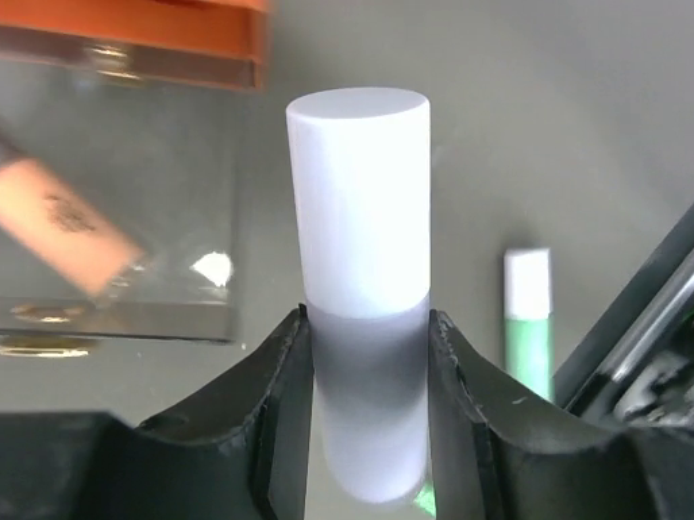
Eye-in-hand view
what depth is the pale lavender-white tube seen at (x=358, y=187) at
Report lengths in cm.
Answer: 11.1 cm
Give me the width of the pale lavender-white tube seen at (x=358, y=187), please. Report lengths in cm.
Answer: 3.1 cm
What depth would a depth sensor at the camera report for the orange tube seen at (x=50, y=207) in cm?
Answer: 22.9 cm
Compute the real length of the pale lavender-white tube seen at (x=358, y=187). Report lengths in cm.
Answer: 11.4 cm
